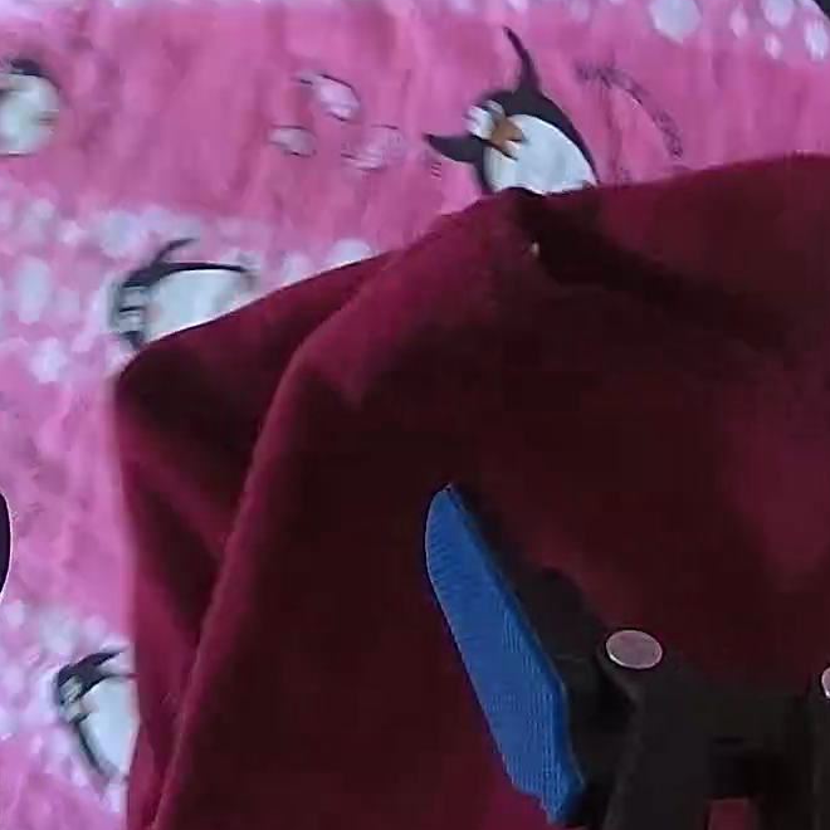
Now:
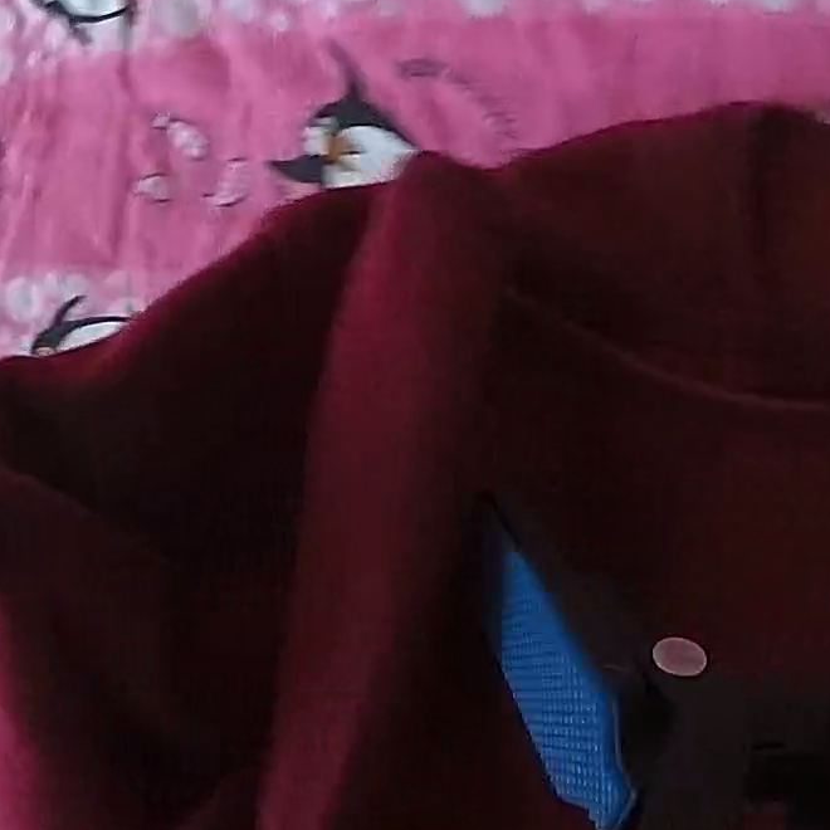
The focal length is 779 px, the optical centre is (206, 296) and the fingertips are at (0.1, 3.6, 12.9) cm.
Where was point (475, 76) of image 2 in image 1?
[653, 90]
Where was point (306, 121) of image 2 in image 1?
[472, 101]
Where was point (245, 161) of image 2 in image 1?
[398, 130]
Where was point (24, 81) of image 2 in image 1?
[155, 10]
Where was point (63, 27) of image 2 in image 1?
out of view
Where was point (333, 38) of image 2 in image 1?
[515, 27]
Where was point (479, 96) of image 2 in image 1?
[652, 110]
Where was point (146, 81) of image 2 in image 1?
[300, 32]
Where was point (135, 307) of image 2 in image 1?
[250, 260]
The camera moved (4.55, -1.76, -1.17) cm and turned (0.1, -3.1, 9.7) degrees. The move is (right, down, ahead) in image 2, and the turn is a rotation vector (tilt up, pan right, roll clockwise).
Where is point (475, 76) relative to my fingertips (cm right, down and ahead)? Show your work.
Match in image 1: (653, 90)
Lens distortion: too large to triangulate
Depth by eye ≈ 16.4 cm
Right of the camera ≈ 6.1 cm
Down from the camera ≈ -5.0 cm
Offset = (right, down, depth) - fingertips = (6.1, -5.0, 16.4) - (0.1, 3.6, 12.9) = (6.0, -8.6, 3.5) cm
Would the fingertips close on that exact spot? no
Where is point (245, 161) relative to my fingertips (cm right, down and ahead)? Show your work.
Match in image 1: (398, 130)
Lens distortion: small
Without the rotation = (398, 130) rotated by (-0.1, 3.1, -9.7) degrees = (412, 95)
Shift in x = 412 - 245 = 167 px
Pixels from centre = 412 - 206 = 206 px
Depth = (focal length * move right - pixels from centre * move ahead) / shift = (779 * 4.55 - 206 * (-1.17)) / 167 = (3544.45 - (-241.02)) / 167 = 3785.47 / 167 = 22.7 cm
Right of the camera = (x - centre x) * depth / focal length = (245 - 206) * 22.7 / 779 = 1.1 cm
Down from the camera = (y - centre y) * depth / focal length = (161 - 296) * 22.7 / 779 = -3.9 cm
Offset = (right, down, depth) - fingertips = (1.1, -3.9, 22.7) - (0.1, 3.6, 12.9) = (1.0, -7.5, 9.8) cm
Would the fingertips close on that exact spot? no
